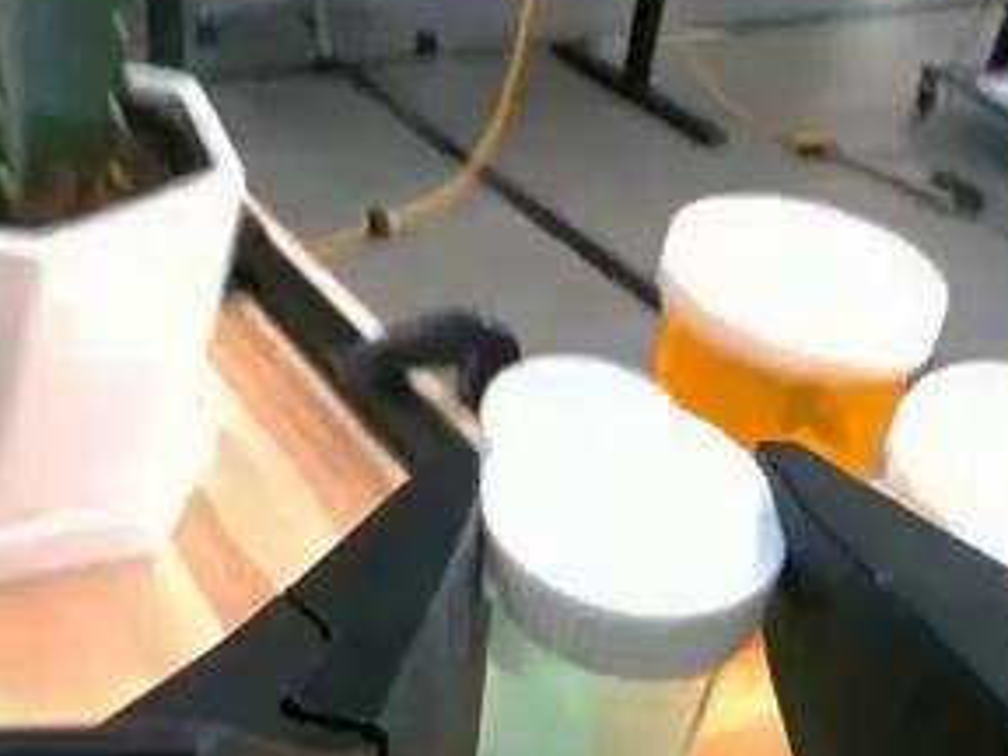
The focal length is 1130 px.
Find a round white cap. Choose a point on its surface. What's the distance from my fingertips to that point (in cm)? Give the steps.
Where the fingertips would meet: pixel (636, 494), depth ≈ 10.9 cm
Round white cap: pixel (792, 281), depth ≈ 17.8 cm
Forward = object depth - fingertip depth = 17.8 - 10.9 = 6.9 cm
Right of the fingertips ≈ 3.1 cm
Down from the fingertips ≈ -2.2 cm
Total distance = √(forward² + right² + down²) = √(6.9² + 3.1² + (-2.2)²) = 7.9 cm
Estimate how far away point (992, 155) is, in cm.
324.7
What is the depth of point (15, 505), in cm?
36.3
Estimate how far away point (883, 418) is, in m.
0.171
